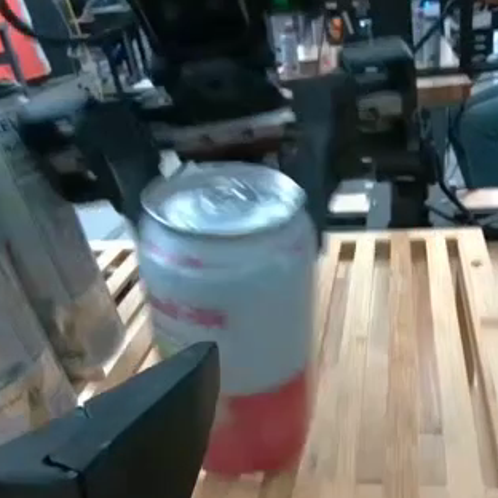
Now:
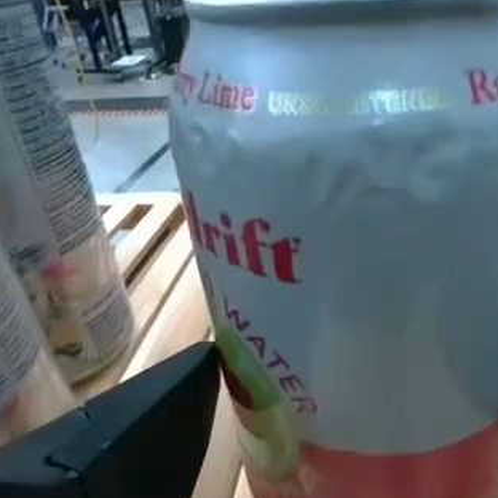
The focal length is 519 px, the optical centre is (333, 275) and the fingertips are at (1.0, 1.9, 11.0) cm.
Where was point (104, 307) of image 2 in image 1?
[100, 328]
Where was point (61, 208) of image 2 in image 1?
[72, 274]
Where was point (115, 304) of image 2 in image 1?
[107, 325]
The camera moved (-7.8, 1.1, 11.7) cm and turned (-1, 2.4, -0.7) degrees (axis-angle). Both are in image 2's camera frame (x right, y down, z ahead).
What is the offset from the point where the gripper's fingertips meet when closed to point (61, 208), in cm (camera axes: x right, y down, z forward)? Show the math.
In image 1: (72, 274)
Lens distortion: small
Corrected for the turn = (72, 274) rotated by (1, -2.4, 0.7) degrees = (44, 261)
Shift in y = 261 - 208 = 53 px
Pixels from centre = 261 - 275 = -14 px
Depth = (focal length * move down - pixels from centre * move ahead) / shift = (519 * 1.1 - (-14) * 11.7) / 53 = (570.9 - (-163.8)) / 53 = 734.7 / 53 = 13.9 cm
Right of the camera = (x - centre x) * depth / focal length = (61 - 333) * 13.9 / 519 = -7.3 cm
Down from the camera = (y - centre y) * depth / focal length = (208 - 275) * 13.9 / 519 = -1.8 cm
Offset = (right, down, depth) - fingertips = (-7.3, -1.8, 13.9) - (1.0, 1.9, 11.0) = (-8.3, -3.7, 2.9) cm
Is that point where the fingertips would close? no
